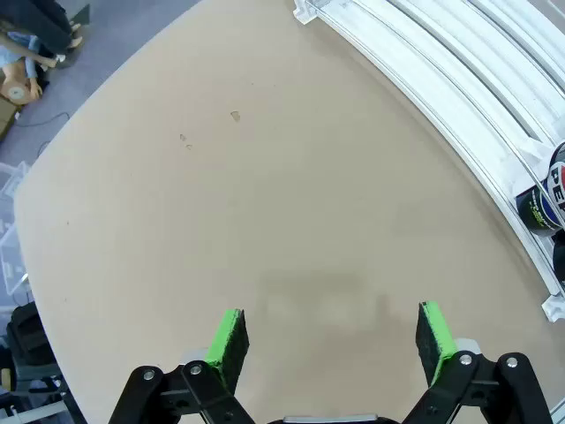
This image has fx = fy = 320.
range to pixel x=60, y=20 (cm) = 162.7
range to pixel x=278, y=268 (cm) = 25.8
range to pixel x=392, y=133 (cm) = 25.0
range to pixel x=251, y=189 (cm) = 27.5
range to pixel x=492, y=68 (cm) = 22.5
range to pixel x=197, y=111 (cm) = 30.2
